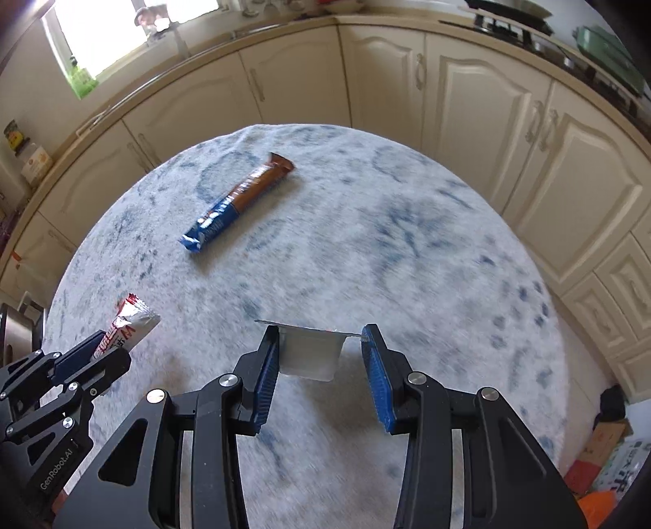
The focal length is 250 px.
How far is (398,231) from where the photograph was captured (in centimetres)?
15.7

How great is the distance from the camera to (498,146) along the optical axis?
0.552m

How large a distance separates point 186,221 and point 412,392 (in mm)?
215

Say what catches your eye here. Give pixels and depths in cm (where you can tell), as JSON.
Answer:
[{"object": "blue-and-brown bar wrapper", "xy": [240, 200], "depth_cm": 18.4}, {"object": "small clear plastic cup", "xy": [311, 354]}]

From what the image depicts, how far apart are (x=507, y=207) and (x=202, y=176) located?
889 millimetres

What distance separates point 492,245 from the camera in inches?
5.49

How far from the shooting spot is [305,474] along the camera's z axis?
0.095 metres

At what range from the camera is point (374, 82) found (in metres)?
0.768

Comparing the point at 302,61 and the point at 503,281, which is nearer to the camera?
the point at 503,281

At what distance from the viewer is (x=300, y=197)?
7.40 inches

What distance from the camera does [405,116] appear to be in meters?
0.786

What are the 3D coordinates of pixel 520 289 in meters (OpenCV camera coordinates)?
(0.127, 0.014, 0.121)

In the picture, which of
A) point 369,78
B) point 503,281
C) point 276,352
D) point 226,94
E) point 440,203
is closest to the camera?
point 276,352

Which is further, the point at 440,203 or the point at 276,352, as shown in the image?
the point at 440,203

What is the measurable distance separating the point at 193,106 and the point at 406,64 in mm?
729

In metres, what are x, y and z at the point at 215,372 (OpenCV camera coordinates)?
(-0.062, 0.063, 0.131)

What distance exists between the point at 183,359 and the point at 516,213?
942mm

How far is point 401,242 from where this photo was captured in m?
0.153
